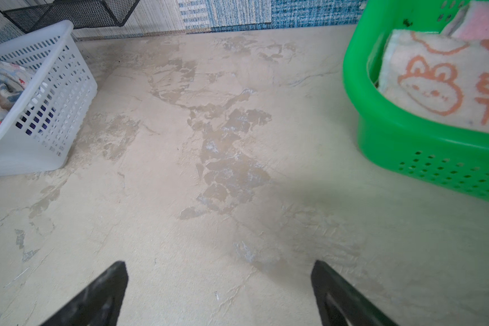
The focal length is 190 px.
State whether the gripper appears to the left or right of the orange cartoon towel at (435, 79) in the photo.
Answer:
Left.
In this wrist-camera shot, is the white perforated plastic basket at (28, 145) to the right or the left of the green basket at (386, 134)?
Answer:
Left.
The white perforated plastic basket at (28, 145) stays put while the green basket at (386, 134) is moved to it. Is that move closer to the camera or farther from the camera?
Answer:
Farther.
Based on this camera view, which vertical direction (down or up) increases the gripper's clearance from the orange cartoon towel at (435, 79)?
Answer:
Down.
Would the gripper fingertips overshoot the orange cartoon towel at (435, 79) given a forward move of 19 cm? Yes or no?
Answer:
Yes.
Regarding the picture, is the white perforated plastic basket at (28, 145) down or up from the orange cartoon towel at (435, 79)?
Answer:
Down.
